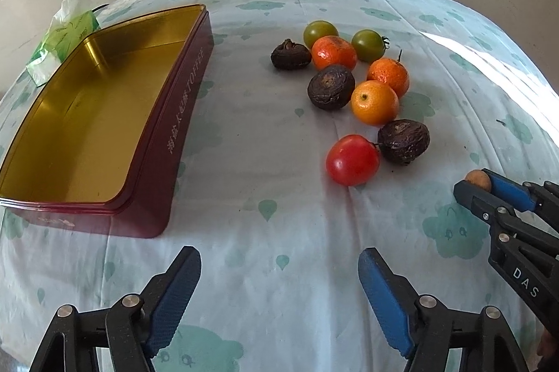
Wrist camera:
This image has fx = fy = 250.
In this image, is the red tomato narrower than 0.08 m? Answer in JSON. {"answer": true}
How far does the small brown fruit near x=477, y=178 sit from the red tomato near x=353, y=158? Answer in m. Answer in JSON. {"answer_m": 0.108}
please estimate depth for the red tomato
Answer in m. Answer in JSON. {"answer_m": 0.150}
